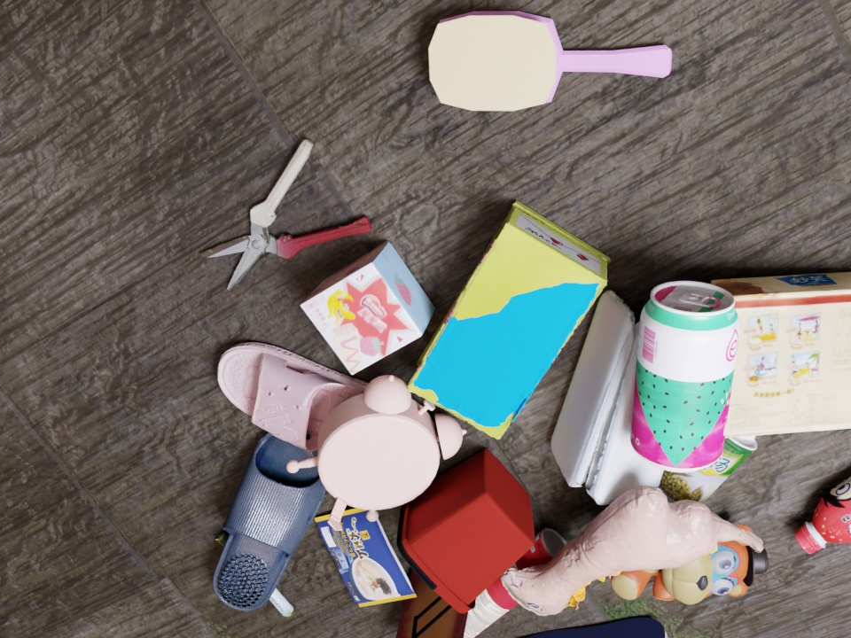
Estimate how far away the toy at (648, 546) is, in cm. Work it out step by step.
Opposite edges: (511, 597), (739, 527)
Physical size across the view ≈ 25.8 cm
Apparent size = √((739 − 511)² + (597 − 527)²) = 239 px
Focal length ≈ 810 px
Distance from the camera = focal length × physical size / apparent size = 810 × 25.8 / 239 = 87.4 cm
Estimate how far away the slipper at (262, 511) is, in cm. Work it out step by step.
Opposite edges: (300, 448), (229, 606)
Physical size across the view ≈ 20.8 cm
Apparent size = √((300 − 229)² + (606 − 448)²) = 173 px
Distance from the camera = focal length × physical size / apparent size = 810 × 20.8 / 173 = 97.4 cm
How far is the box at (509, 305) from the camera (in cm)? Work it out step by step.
Opposite edges: (567, 231), (456, 416)
Physical size across the view ≈ 22.5 cm
Apparent size = √((567 − 456)² + (416 − 231)²) = 216 px
Distance from the camera = focal length × physical size / apparent size = 810 × 22.5 / 216 = 84.4 cm
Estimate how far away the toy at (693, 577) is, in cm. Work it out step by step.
Opposite edges: (614, 592), (768, 562)
Physical size across the view ≈ 18.0 cm
Apparent size = √((768 − 614)² + (592 − 562)²) = 157 px
Distance from the camera = focal length × physical size / apparent size = 810 × 18.0 / 157 = 92.9 cm
